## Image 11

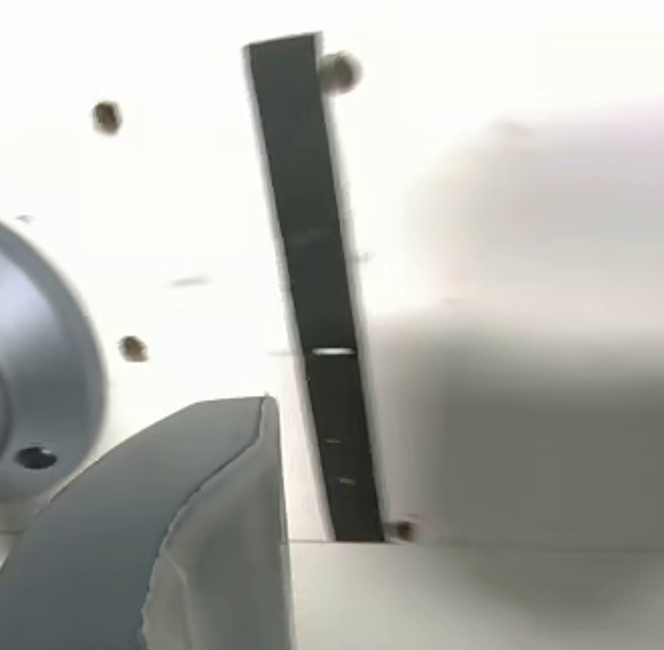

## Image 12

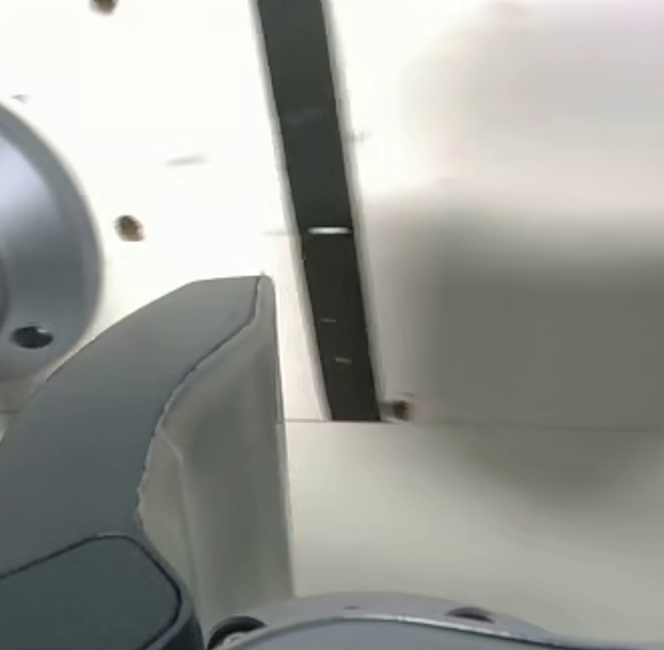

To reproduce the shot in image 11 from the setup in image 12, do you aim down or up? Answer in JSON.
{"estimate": "up"}
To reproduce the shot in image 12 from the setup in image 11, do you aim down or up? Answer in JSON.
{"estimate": "down"}
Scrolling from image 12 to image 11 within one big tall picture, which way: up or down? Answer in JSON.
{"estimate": "up"}
